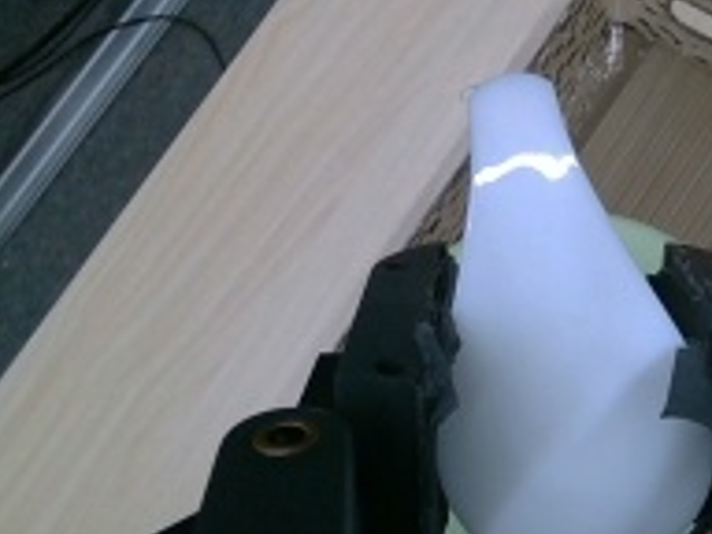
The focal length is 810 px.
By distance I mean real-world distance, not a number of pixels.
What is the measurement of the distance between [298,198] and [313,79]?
7.6cm

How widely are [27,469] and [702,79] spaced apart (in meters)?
0.467

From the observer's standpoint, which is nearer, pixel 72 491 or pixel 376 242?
pixel 376 242

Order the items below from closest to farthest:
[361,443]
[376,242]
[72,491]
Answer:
1. [361,443]
2. [376,242]
3. [72,491]

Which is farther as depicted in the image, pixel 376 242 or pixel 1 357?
pixel 1 357

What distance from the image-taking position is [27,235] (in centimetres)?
132.9

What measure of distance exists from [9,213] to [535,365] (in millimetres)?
1368

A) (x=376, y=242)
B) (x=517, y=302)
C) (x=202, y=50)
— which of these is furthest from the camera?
(x=202, y=50)

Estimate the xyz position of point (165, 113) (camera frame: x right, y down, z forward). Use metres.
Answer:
(-0.284, -0.234, 1.288)

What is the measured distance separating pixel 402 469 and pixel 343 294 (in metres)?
0.403

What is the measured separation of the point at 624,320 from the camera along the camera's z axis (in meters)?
0.094

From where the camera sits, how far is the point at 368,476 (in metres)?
0.079

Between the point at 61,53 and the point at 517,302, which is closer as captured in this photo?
the point at 517,302

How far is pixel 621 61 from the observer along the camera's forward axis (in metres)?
0.446

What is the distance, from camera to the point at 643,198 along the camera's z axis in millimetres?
430

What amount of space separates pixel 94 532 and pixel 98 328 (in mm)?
122

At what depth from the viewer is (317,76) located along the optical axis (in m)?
0.511

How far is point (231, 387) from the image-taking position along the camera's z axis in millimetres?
495

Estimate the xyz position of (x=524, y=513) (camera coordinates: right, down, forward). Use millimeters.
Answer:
(19, 28, 90)

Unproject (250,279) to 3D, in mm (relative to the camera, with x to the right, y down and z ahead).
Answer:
(-61, 8, 503)

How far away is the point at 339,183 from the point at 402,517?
420 millimetres

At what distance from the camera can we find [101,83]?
4.357 feet

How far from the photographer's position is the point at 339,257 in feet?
1.594
